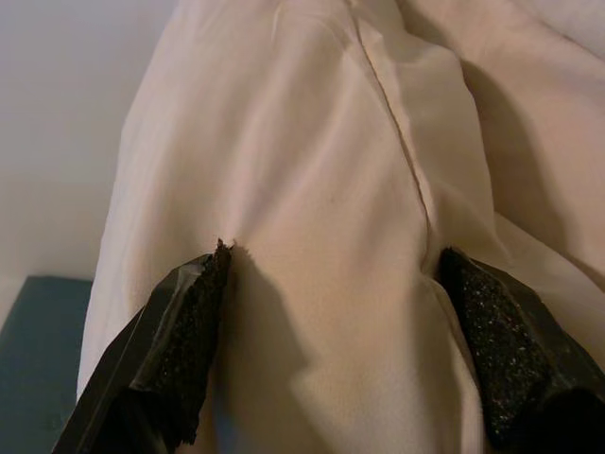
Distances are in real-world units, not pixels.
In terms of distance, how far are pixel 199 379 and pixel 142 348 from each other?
0.018 m

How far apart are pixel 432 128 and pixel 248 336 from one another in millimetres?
82

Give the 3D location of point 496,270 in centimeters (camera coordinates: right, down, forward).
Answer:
(4.5, 1.2, 8.8)

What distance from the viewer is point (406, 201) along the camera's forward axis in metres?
0.104

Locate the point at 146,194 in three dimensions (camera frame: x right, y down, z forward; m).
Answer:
(-0.053, -0.009, 0.129)

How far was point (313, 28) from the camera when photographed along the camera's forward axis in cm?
14.4

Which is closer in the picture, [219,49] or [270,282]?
[270,282]

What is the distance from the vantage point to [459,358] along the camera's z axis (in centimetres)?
8.6

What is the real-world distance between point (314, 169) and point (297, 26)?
0.068m

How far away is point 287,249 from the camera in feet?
0.347

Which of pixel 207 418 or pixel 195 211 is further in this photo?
pixel 195 211

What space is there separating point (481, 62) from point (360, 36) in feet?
0.242

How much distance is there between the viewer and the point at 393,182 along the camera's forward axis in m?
0.106

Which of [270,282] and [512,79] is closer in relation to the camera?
[270,282]

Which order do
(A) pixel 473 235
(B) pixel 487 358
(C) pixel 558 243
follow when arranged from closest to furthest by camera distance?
(B) pixel 487 358, (A) pixel 473 235, (C) pixel 558 243

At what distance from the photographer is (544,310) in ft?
0.246

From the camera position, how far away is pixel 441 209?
106mm

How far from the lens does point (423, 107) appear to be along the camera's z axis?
0.401ft

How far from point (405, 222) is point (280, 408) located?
2.15 inches

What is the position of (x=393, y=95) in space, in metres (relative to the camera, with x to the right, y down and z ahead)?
(0.029, -0.040, 0.122)

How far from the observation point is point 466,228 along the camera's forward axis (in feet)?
0.363

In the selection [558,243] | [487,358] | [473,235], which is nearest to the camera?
[487,358]

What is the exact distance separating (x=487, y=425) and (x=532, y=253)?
0.061m
